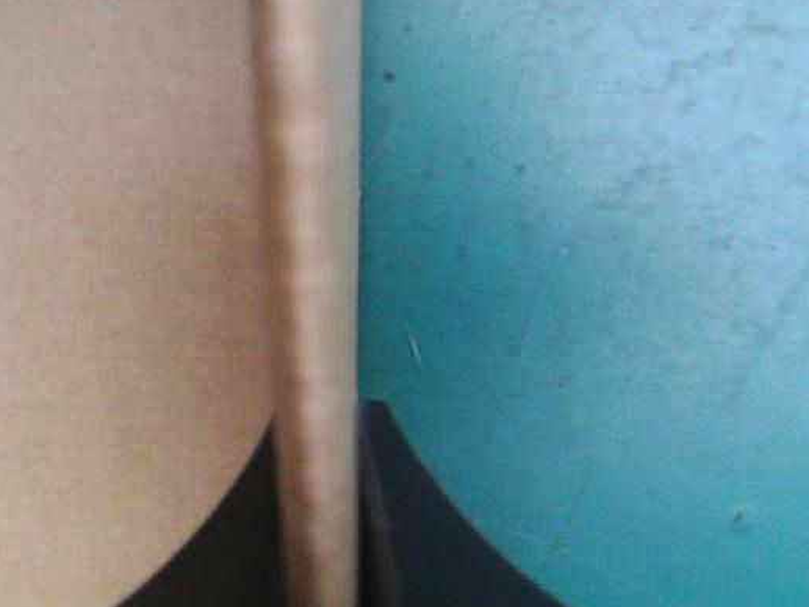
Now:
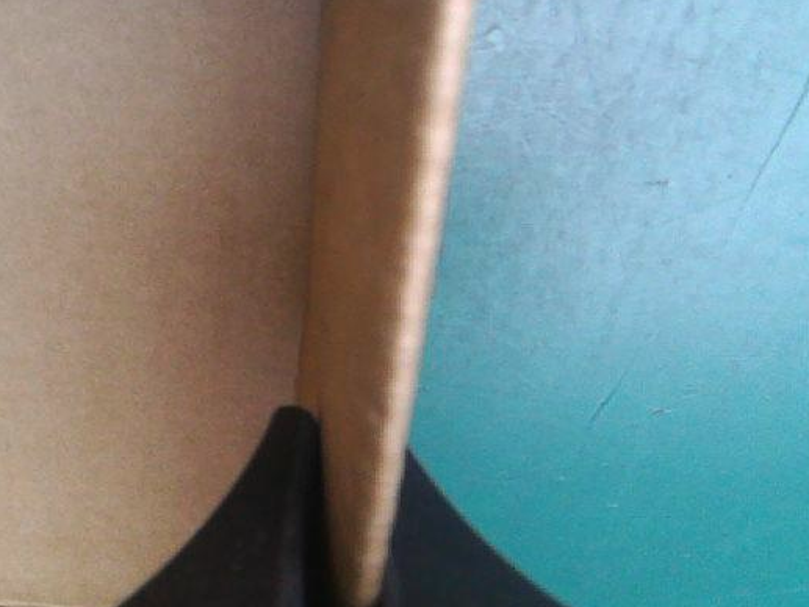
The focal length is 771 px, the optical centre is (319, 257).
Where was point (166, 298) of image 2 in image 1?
out of view
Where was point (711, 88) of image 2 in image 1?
hidden
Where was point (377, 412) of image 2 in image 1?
moved
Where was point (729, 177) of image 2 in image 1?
out of view
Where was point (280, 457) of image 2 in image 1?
on the gripper
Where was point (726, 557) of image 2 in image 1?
out of view
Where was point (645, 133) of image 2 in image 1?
hidden
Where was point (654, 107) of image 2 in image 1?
hidden
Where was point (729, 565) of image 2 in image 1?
out of view
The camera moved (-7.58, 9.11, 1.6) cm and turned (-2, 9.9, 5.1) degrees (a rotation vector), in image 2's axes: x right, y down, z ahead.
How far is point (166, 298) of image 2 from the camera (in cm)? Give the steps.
Match in image 1: out of view, so can't triangulate
Depth: about 16.7 cm
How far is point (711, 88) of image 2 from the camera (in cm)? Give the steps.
Match in image 1: hidden, so can't triangulate
Depth: about 16.2 cm
